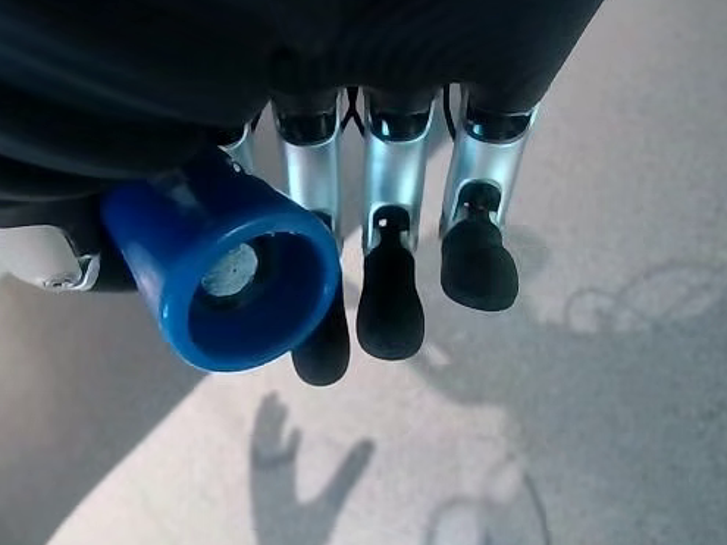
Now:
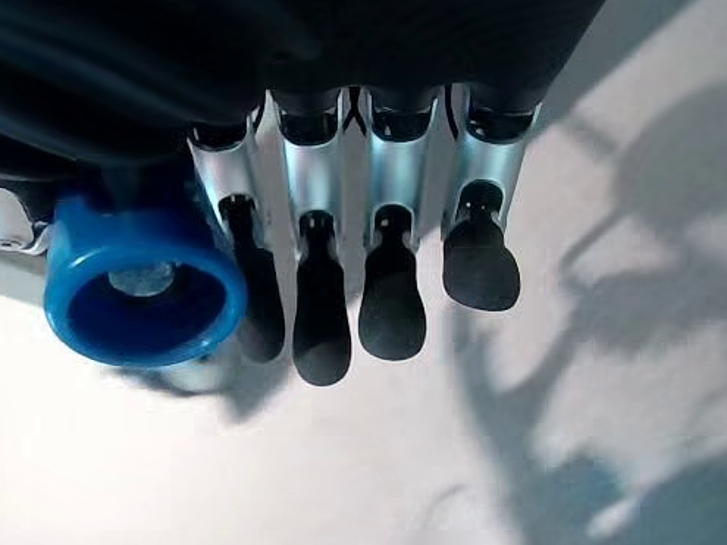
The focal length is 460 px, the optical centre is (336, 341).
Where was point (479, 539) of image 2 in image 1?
out of view
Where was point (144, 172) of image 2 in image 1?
on the gripper
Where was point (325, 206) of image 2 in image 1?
on the gripper
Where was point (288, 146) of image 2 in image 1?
on the gripper
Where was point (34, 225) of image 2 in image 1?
on the gripper
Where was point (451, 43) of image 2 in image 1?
on the gripper
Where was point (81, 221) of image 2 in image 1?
on the gripper
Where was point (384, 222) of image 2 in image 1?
on the gripper
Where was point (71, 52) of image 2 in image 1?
on the gripper
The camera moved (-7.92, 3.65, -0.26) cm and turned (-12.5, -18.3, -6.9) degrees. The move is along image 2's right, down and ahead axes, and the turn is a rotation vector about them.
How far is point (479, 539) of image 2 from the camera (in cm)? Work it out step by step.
Match in image 1: out of view, so can't triangulate
Depth ≈ 28.1 cm
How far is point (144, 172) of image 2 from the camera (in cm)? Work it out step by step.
Match in image 1: it moves with the camera, so can't triangulate
Depth ≈ 7.0 cm
